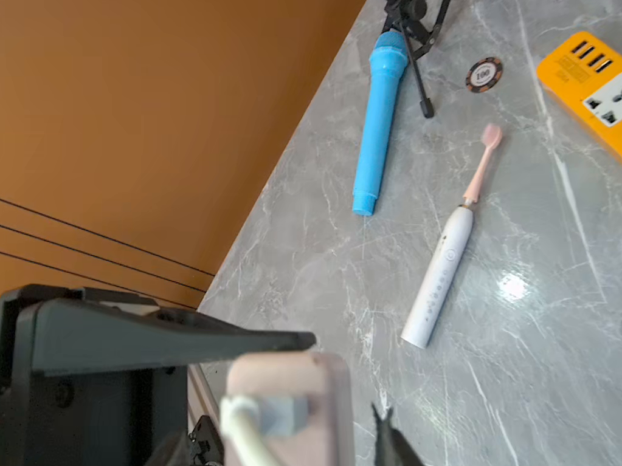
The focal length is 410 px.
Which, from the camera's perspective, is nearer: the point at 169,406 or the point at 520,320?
the point at 169,406

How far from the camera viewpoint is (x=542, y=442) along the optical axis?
328 mm

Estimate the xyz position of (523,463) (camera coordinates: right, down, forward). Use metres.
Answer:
(0.162, 0.164, 0.332)

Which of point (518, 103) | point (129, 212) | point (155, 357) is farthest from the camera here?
point (129, 212)

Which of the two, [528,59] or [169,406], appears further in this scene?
[528,59]

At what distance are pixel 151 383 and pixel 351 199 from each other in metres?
0.422

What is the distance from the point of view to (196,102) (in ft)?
2.106

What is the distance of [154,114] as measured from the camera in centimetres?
61.5

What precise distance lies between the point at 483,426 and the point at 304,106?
0.559 meters

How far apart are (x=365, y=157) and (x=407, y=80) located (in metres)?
0.123

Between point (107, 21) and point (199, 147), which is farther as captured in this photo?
point (199, 147)

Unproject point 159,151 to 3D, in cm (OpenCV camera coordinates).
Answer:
(-24.7, -12.4, 64.1)

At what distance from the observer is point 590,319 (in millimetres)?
331

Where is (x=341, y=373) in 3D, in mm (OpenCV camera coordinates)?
(6, 29, 93)

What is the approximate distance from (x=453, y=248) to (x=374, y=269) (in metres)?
0.107

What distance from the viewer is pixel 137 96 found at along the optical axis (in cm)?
59.2

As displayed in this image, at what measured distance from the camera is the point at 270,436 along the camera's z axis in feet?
0.290

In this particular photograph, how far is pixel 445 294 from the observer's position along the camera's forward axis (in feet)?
1.333

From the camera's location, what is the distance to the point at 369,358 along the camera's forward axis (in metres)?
0.456

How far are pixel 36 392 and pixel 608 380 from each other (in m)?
0.357

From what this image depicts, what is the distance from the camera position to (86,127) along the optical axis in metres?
0.572

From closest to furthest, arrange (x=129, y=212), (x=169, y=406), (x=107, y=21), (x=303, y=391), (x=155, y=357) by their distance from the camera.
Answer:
(x=303, y=391) < (x=155, y=357) < (x=169, y=406) < (x=107, y=21) < (x=129, y=212)

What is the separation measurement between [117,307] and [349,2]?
0.705 metres
